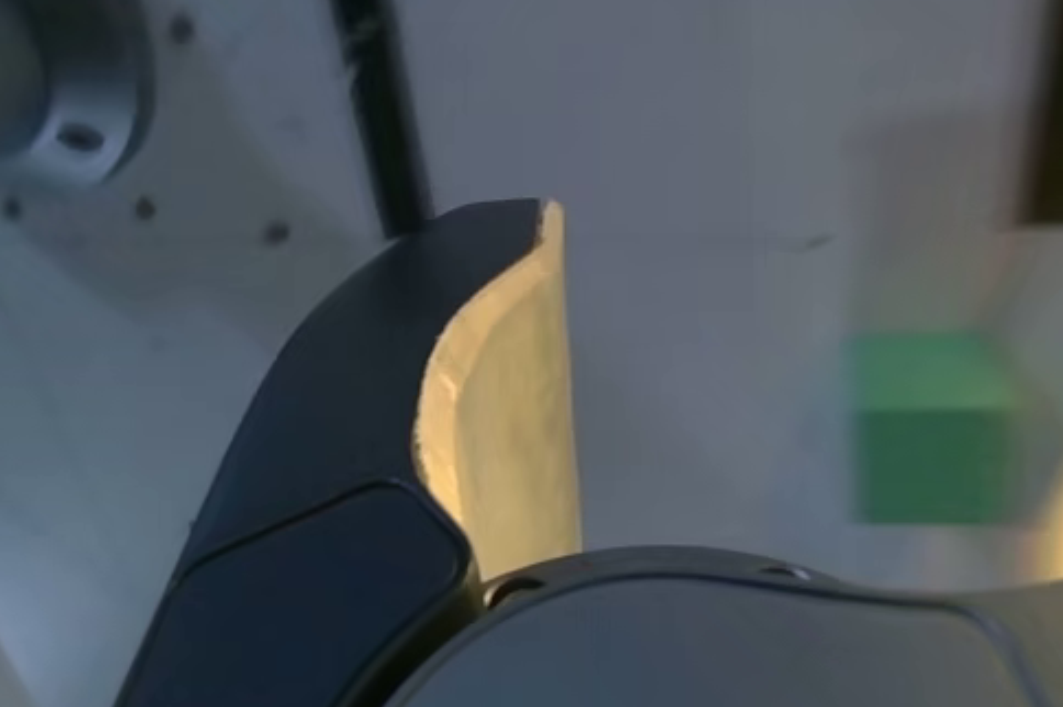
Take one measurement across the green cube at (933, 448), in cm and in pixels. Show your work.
Physical size ≈ 5.6 cm
Edge pixels: (933, 334), (933, 523)
Size in the image = 523 - 334 = 189 px
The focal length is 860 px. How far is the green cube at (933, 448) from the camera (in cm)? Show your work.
Depth = focal length * physical size / size in the image = 860 * 5.6 / 189 = 25.5 cm
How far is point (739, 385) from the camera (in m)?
0.280
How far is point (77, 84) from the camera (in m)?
0.268
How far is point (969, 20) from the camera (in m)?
0.214
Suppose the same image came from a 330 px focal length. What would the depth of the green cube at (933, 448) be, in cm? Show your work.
Depth = focal length * physical size / size in the image = 330 * 5.6 / 189 = 9.8 cm
